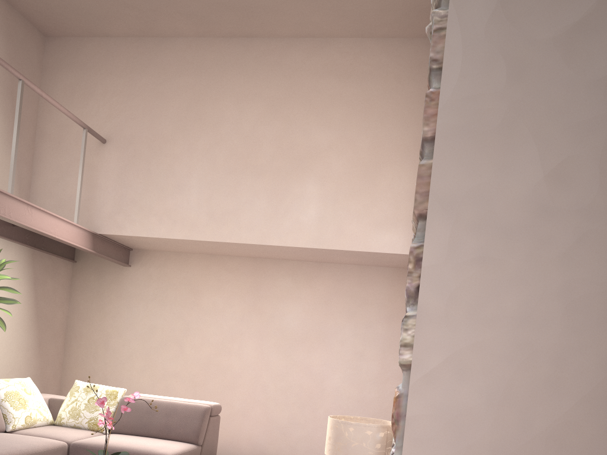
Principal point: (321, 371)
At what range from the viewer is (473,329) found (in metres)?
0.51

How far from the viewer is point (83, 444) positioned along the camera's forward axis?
391cm

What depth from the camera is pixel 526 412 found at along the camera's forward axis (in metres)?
0.50

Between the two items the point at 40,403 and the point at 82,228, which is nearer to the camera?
the point at 40,403

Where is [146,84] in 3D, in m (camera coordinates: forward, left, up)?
(5.46, 1.78, 2.91)

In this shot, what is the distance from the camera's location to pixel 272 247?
17.5ft

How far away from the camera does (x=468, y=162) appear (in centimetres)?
51

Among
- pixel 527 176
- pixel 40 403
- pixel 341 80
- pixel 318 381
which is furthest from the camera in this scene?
pixel 318 381

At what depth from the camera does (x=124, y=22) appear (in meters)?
5.25

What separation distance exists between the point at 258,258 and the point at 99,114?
2.16 m

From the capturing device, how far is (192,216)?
17.6 ft

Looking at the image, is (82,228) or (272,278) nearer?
(82,228)

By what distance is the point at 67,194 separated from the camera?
5588 mm

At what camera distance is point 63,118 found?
5.60 m

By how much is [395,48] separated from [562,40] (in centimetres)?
533

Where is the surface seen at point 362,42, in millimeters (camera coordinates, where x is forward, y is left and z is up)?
(5104, -387, 3123)

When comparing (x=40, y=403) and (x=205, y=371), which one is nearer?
(x=40, y=403)

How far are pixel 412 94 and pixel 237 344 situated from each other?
3.06 meters

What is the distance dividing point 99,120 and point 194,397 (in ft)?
9.99

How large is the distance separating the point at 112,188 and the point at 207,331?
5.73ft

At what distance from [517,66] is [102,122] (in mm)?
6029

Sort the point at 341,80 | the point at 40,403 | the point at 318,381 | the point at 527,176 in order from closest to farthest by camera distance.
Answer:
the point at 527,176
the point at 40,403
the point at 341,80
the point at 318,381

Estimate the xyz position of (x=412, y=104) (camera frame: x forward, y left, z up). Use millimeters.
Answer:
(5024, -847, 2493)
